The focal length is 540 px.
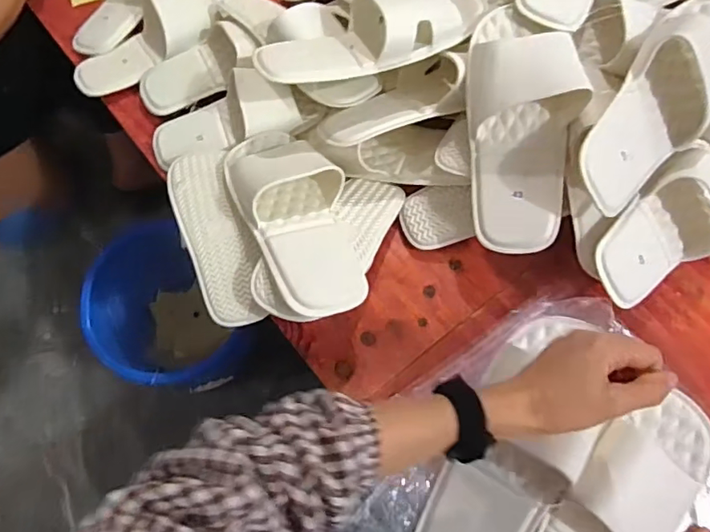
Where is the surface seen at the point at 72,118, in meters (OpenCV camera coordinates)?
(-0.585, -0.305, 1.097)

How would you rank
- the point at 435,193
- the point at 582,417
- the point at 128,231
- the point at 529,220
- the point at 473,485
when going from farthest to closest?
1. the point at 128,231
2. the point at 435,193
3. the point at 529,220
4. the point at 473,485
5. the point at 582,417

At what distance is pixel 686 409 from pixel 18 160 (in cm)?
117.7

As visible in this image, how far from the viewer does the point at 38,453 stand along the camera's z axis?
102.1cm

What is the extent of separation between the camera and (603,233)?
0.557 m

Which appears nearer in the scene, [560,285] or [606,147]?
[606,147]

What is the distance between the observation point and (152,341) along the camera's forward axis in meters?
1.017

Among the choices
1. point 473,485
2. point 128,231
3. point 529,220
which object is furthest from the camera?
point 128,231

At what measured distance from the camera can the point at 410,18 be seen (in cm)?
58.8

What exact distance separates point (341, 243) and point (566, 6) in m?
0.353

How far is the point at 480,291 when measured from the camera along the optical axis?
2.055 ft

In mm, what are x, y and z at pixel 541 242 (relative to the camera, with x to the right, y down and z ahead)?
(191, -24, 568)

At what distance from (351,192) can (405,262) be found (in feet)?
0.346

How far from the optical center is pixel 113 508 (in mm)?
267

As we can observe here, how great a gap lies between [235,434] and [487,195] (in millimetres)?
380

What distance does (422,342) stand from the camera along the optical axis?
60.6cm

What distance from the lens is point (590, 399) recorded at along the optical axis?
383mm

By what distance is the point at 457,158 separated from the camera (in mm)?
609

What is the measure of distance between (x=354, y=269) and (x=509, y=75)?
0.254m

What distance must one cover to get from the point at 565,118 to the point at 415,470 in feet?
1.298

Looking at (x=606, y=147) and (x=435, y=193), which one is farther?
(x=435, y=193)

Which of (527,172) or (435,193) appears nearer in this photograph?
(527,172)

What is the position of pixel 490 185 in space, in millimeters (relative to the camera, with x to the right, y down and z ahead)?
(143, -86, 583)
